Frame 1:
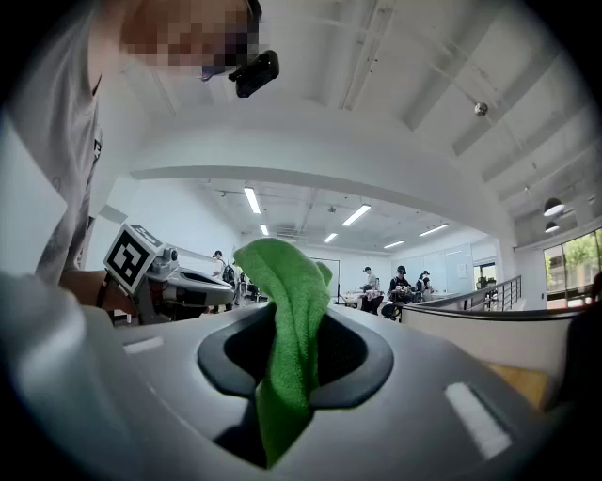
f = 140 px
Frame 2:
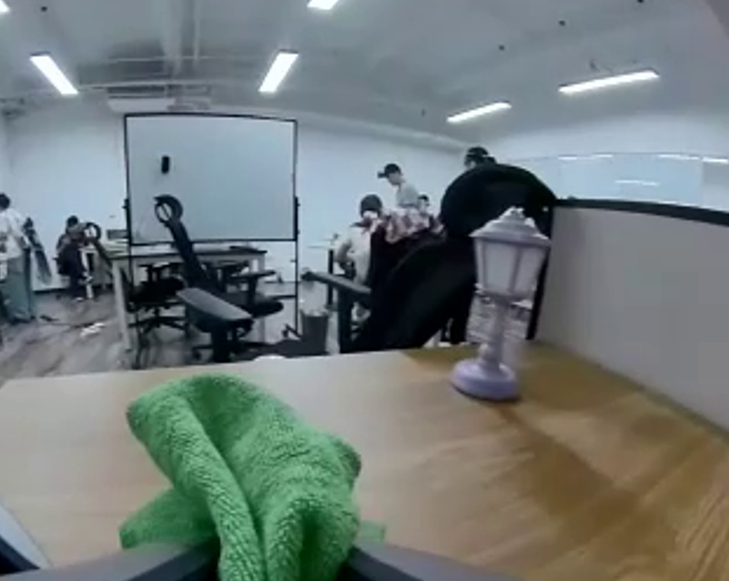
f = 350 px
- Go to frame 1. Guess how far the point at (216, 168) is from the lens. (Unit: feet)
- About 4.0 ft.
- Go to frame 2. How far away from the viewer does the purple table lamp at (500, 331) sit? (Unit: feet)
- 1.3 ft.
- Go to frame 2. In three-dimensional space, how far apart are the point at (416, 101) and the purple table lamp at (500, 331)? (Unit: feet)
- Around 21.9 ft, point to point.
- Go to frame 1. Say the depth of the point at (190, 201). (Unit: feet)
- Its depth is about 9.7 ft.
